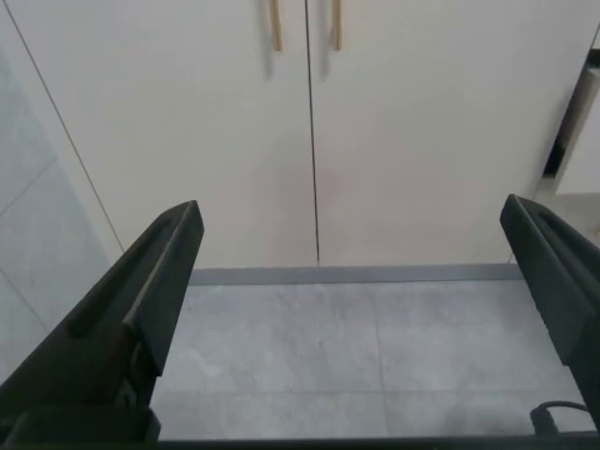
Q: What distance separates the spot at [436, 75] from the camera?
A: 61.1cm
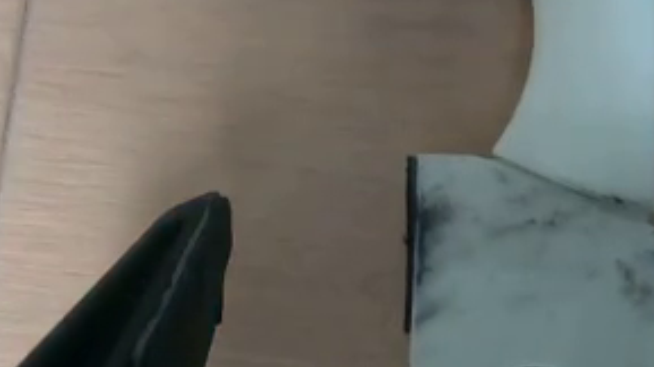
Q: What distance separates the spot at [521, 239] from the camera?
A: 11.3cm
